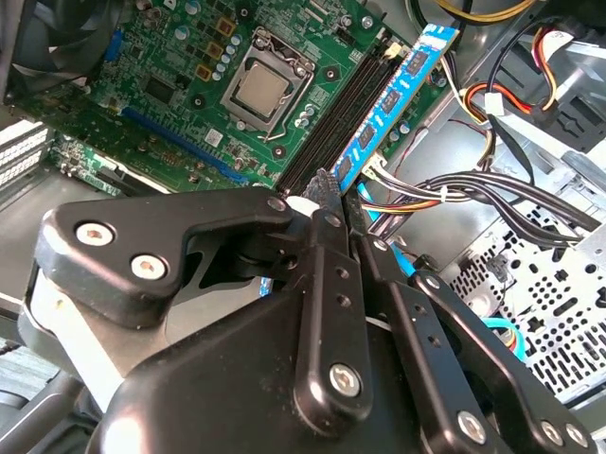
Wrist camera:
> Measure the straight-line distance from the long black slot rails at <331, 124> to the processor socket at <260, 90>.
6.1 cm
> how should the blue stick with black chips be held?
By the edges, avoiding the contacts
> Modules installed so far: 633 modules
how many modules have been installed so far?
633 modules have been installed so far.
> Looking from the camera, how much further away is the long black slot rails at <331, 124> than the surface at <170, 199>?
20.4 cm
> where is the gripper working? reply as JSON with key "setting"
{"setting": "inside an open desktop computer case"}
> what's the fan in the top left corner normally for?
Cooling the computer
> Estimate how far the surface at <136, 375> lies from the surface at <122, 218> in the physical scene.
3.6 cm
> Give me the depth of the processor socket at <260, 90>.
28.3 cm
